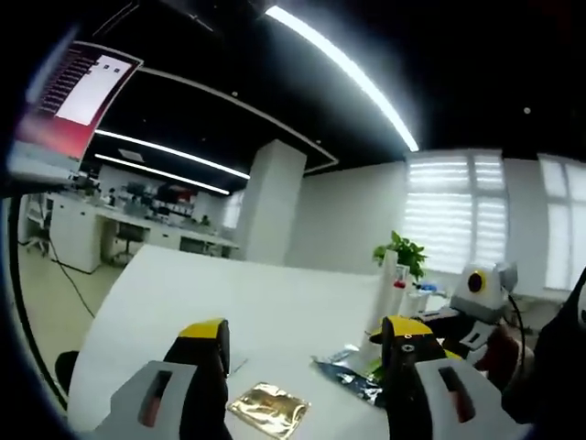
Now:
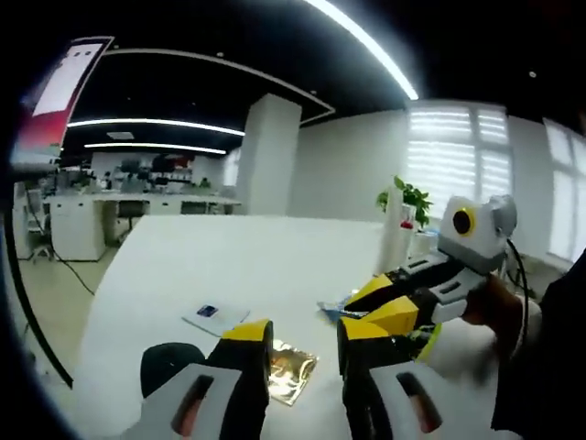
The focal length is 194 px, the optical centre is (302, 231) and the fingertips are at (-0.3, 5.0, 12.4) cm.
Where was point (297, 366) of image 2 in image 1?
[290, 409]
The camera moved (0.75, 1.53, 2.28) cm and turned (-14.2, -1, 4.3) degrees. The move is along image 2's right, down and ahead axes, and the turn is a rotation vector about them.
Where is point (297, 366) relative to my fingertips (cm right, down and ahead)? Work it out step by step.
Match in image 1: (290, 409)
Lens distortion: too large to triangulate
Depth by eye ~ 14.4 cm
Right of the camera ~ -0.4 cm
Down from the camera ~ 12.0 cm
From the fingertips = (right, down, depth) - fingertips = (-0.4, 12.0, 14.4) - (-0.3, 5.0, 12.4) = (-0.1, 7.0, 2.0) cm
If I closed now, would that point be between the fingertips? no
